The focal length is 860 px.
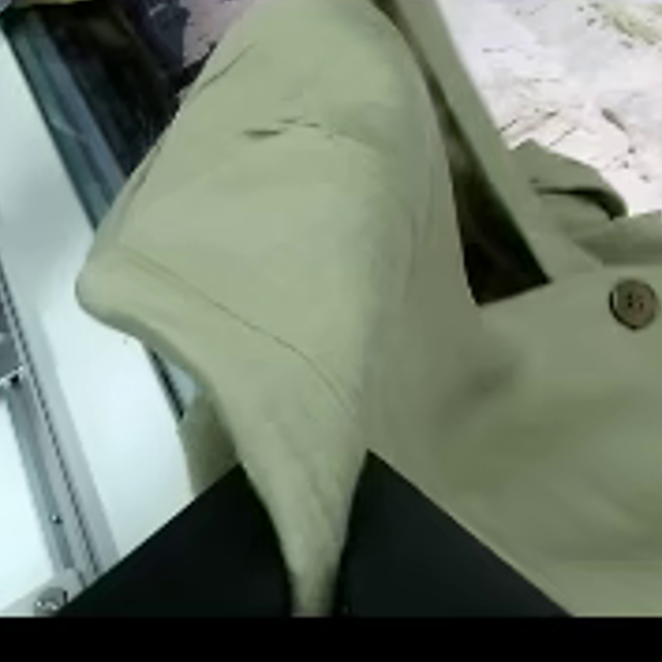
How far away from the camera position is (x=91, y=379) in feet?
1.914

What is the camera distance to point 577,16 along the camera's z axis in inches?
25.32

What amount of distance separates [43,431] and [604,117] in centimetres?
42.8

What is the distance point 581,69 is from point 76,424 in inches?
16.78

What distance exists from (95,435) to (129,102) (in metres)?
0.359

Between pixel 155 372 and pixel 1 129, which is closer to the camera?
pixel 155 372

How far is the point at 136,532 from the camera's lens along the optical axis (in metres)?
0.501

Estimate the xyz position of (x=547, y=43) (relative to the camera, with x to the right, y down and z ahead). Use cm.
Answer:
(15.9, -21.1, 63.8)

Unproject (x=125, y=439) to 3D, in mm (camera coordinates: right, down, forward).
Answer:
(-132, 70, 545)

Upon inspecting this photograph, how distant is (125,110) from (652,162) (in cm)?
45.8

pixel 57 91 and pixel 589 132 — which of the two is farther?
pixel 57 91

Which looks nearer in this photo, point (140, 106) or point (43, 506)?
point (43, 506)

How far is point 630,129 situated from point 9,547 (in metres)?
0.474

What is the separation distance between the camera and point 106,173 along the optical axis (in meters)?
0.712

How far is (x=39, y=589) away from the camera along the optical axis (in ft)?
1.601

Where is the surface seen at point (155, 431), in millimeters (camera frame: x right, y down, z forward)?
(-112, 64, 541)

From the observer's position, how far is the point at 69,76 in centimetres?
83.4

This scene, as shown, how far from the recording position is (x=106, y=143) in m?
0.740

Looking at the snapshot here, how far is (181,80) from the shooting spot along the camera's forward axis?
2.510 ft

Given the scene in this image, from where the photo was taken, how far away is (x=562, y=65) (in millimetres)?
620

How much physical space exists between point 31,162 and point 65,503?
361mm
